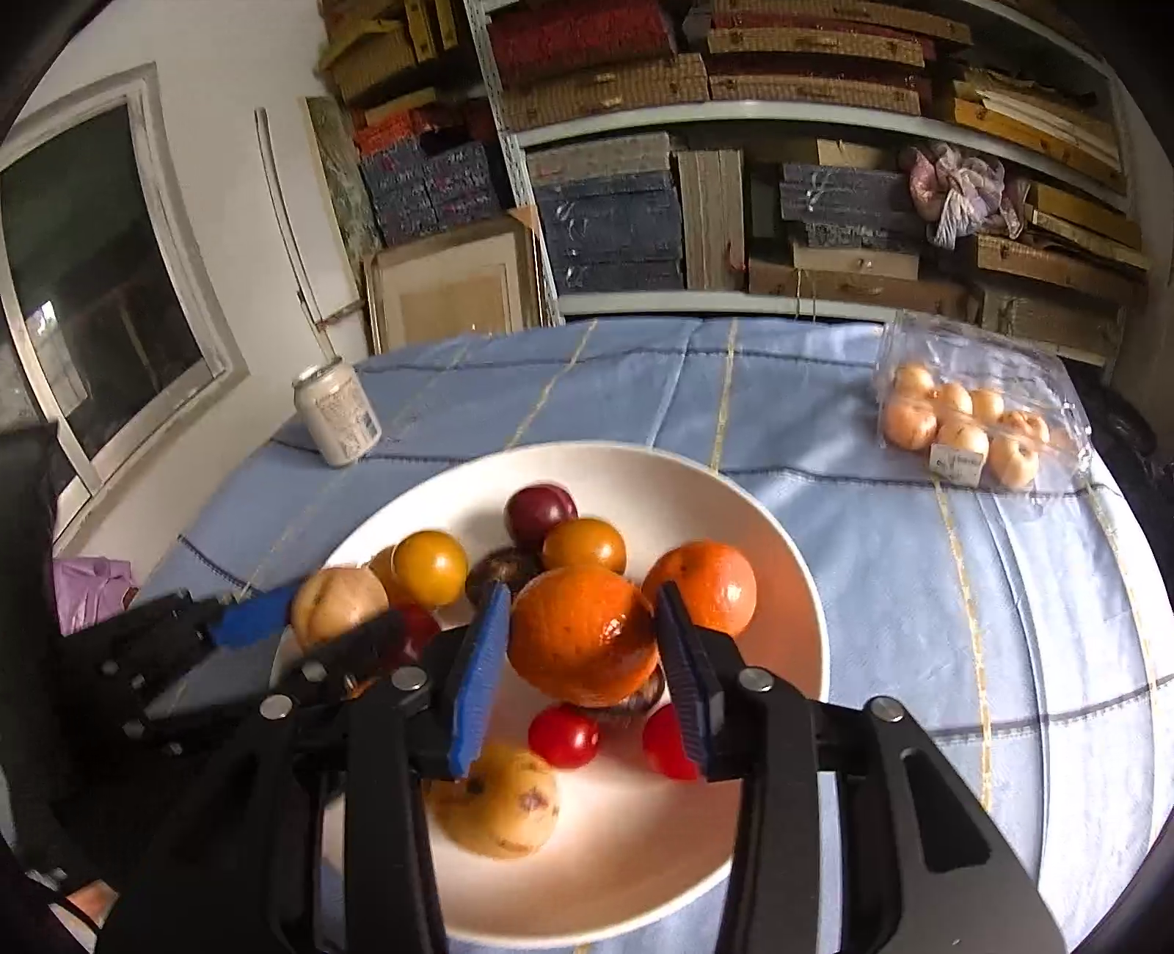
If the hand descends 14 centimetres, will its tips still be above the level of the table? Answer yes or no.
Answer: no
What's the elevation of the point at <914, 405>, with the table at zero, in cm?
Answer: 2.8
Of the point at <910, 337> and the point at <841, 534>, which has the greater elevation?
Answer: point at <910, 337>
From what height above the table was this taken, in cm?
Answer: 19.3
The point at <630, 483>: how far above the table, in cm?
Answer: 2.2
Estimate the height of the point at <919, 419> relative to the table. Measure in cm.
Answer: 2.4
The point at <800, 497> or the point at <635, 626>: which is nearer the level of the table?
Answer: point at <800, 497>
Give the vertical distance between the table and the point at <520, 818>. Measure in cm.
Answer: 4.8
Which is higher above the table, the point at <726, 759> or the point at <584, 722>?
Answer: point at <726, 759>
